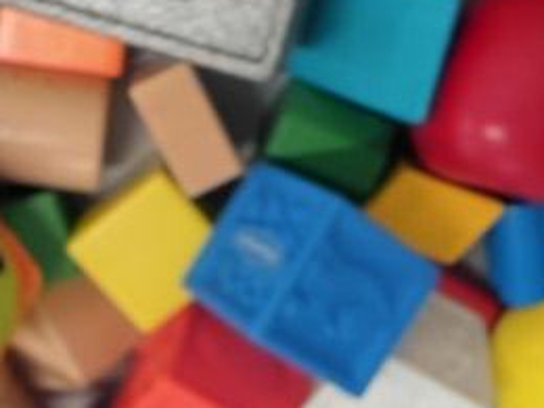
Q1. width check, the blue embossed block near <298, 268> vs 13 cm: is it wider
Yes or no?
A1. No.

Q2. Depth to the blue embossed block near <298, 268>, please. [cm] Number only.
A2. 34

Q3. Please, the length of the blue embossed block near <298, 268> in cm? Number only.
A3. 7

